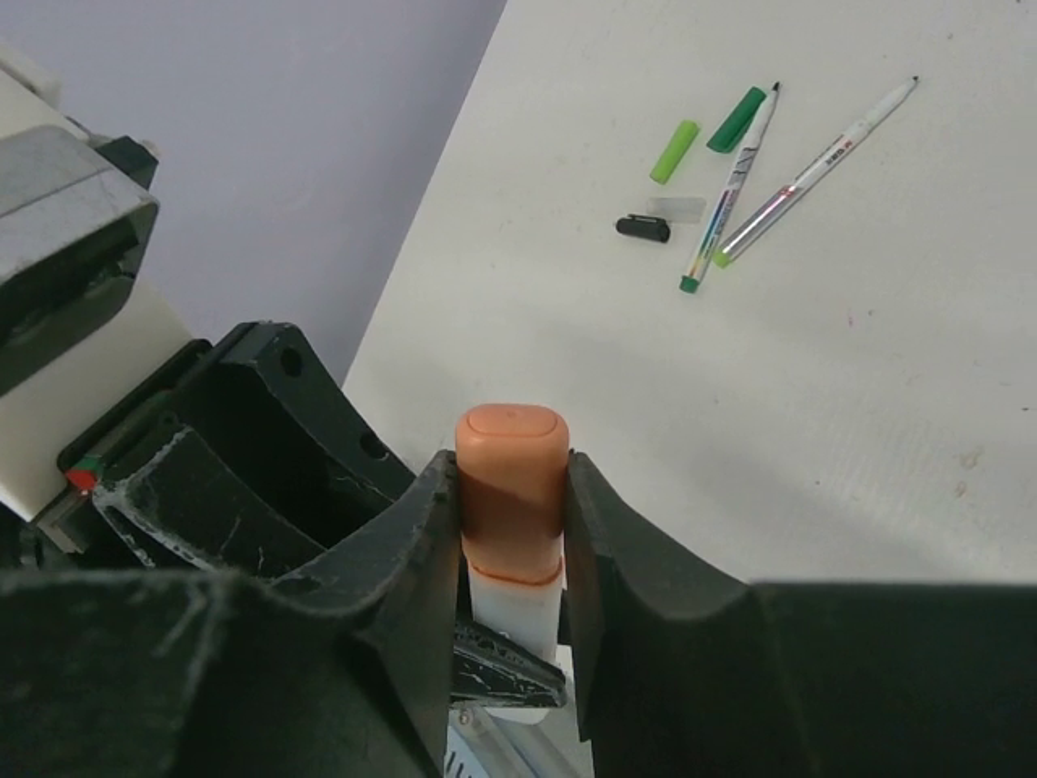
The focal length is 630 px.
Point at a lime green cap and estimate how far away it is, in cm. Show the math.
Position in the image: (676, 149)
Endpoints: (656, 180), (693, 121)
Size in pixels = √((693 − 656)² + (180 − 121)²) = 70 px
Actual size ≈ 4.3 cm
Distance from the camera = focal length × actual size ÷ size in pixels = 630 × 4.3 ÷ 70 = 38.7 cm
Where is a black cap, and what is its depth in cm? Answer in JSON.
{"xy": [644, 227], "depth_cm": 41.2}
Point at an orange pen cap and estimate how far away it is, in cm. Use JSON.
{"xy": [514, 462], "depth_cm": 12.9}
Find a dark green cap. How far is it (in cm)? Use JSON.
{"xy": [738, 119], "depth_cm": 38.1}
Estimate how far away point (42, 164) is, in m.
0.116
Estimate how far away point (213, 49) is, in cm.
58.7
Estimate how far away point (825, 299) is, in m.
0.320
